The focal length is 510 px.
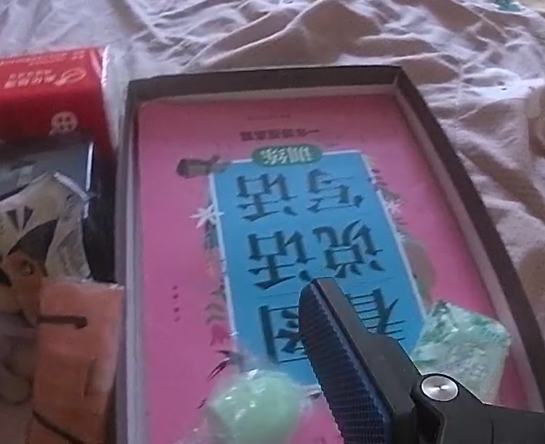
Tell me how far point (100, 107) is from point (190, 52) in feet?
0.578

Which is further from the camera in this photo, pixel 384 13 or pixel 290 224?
pixel 384 13

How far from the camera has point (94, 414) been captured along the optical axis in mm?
217

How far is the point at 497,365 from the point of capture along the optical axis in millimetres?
248

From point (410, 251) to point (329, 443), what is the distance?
13.4 cm

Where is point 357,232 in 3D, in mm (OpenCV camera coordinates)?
(55, 8, 332)

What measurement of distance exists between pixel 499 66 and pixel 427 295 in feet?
0.951

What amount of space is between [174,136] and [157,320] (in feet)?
0.478

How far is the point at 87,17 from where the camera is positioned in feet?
1.568

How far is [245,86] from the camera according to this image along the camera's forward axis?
15.35 inches

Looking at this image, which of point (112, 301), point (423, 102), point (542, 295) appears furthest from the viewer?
point (423, 102)

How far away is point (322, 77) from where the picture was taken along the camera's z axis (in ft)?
1.305

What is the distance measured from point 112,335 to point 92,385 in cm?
2.5

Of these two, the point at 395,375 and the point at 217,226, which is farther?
the point at 217,226

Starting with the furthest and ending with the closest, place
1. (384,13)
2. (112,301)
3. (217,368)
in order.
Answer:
(384,13) > (217,368) > (112,301)

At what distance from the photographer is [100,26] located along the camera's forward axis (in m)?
0.472

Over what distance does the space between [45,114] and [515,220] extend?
0.318 meters

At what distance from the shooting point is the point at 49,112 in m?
0.288

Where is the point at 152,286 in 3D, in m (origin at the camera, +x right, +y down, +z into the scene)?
(-0.068, 0.038, 0.294)

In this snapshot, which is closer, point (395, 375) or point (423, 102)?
point (395, 375)

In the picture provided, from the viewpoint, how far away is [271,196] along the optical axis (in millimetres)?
344

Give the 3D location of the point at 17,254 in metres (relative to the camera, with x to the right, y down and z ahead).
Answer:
(-0.122, 0.018, 0.228)

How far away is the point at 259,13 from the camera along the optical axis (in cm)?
47.3
